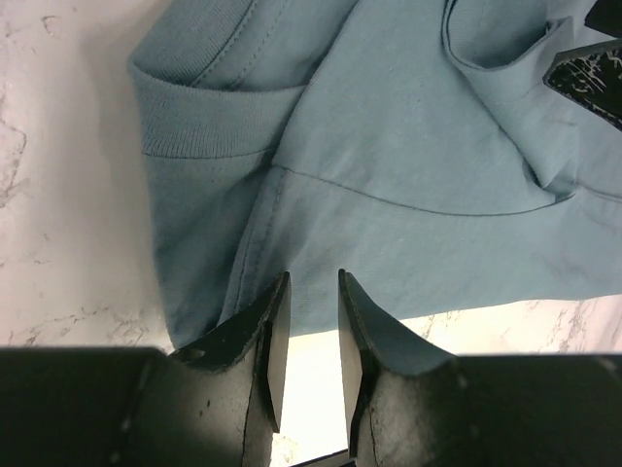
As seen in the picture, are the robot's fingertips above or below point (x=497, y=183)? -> below
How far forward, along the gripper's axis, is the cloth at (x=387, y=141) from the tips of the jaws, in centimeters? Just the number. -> 5.5
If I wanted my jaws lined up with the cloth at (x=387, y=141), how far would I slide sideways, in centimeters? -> right: 3.2
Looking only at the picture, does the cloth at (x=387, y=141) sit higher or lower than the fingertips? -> higher
